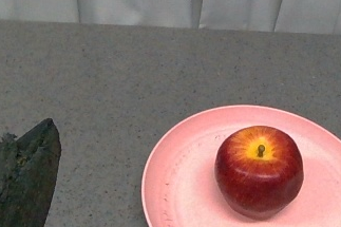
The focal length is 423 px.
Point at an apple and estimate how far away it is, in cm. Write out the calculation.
Pixel: (259, 171)
Edges: (239, 130), (279, 210)
Size in the image = √((279 - 239)² + (210 - 130)²) = 89 px
Physical size ≈ 7.8 cm
Distance from the camera = focal length × physical size / size in the image = 423 × 7.8 / 89 = 37.1 cm
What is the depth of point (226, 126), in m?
0.482
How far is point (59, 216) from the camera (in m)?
0.395
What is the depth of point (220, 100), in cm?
54.9
